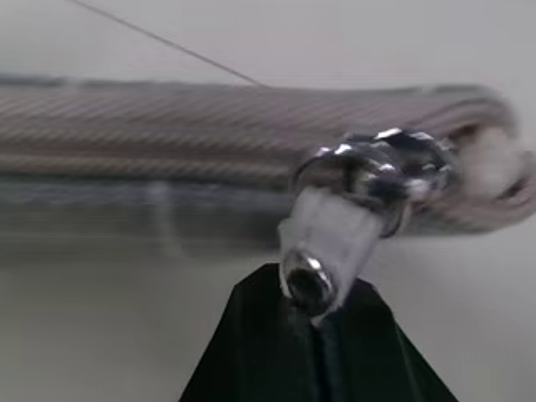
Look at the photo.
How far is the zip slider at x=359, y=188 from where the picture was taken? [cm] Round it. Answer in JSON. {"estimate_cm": 8}
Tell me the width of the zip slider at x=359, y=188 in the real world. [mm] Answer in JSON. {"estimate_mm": 13}
